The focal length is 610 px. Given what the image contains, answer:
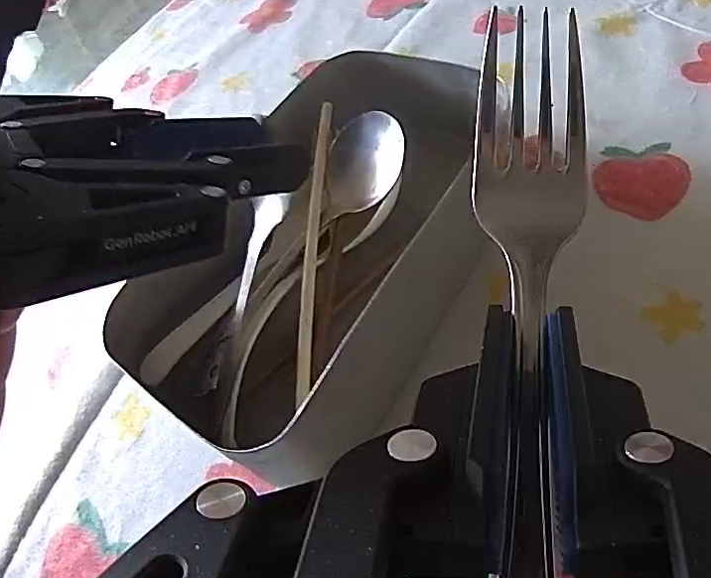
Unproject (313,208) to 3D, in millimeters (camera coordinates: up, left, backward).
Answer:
(38, 20, -292)

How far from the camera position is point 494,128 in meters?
0.140

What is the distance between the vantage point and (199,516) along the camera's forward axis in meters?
0.077

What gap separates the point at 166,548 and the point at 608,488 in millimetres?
58

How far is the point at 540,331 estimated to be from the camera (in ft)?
0.388

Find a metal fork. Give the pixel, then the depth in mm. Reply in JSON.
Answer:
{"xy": [531, 153], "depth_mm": 138}

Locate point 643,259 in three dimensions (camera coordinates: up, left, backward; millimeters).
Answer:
(11, -128, -252)

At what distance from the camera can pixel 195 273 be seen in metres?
0.308

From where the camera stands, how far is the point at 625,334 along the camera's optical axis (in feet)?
0.778

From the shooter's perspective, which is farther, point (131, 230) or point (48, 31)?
point (48, 31)

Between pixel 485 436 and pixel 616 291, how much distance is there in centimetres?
18.8

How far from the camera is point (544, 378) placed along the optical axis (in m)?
0.109

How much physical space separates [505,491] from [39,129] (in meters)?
0.186

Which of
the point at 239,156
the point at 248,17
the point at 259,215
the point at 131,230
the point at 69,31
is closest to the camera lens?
the point at 131,230

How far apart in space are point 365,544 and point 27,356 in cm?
36.8

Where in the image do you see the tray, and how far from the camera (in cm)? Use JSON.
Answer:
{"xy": [382, 297], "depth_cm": 22.7}

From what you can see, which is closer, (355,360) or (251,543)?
(251,543)

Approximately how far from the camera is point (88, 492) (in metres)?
0.290

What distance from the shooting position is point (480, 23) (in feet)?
1.299
